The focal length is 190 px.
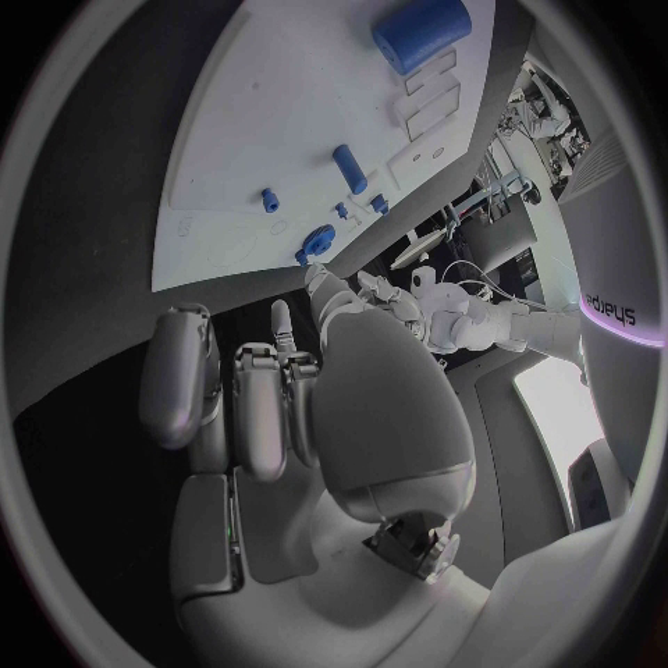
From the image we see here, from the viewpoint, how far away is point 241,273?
271mm

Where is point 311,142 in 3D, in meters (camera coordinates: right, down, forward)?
(-0.015, -0.120, 0.117)

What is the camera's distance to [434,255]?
2.231 metres

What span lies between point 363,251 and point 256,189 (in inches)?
20.52

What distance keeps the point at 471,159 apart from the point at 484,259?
1.313 m

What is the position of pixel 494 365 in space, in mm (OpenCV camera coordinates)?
(2067, 321, 1795)

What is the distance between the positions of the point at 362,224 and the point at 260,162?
0.989 feet

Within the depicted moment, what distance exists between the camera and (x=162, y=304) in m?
0.187

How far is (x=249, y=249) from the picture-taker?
22.3cm

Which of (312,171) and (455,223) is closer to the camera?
(312,171)

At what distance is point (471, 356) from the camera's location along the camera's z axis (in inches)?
84.12

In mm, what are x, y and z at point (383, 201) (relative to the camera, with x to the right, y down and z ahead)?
(86, -170, 266)

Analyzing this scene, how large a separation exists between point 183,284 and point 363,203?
28.0 cm

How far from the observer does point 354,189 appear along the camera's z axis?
142mm

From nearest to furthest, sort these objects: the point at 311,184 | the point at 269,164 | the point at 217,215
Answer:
the point at 269,164 → the point at 217,215 → the point at 311,184

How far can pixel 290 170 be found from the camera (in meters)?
0.134

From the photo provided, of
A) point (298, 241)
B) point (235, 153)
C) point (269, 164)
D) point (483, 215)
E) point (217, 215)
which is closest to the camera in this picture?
point (235, 153)

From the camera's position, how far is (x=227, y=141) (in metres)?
0.079

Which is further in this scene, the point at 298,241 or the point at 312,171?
the point at 298,241

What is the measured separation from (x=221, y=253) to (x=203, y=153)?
0.422 ft

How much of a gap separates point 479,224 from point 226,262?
5.982 ft

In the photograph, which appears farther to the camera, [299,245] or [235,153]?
[299,245]

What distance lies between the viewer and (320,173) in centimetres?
15.8
